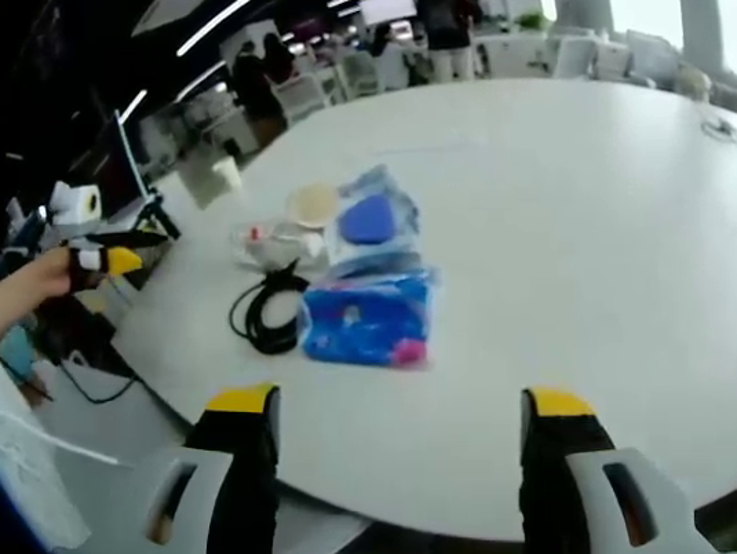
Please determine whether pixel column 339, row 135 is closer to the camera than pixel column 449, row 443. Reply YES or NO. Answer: NO
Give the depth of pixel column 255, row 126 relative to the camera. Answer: 3192 millimeters
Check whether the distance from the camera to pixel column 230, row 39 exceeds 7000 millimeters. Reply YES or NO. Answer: NO
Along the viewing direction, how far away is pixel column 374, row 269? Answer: 332 millimeters
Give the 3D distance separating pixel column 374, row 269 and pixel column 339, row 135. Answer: 585 millimeters
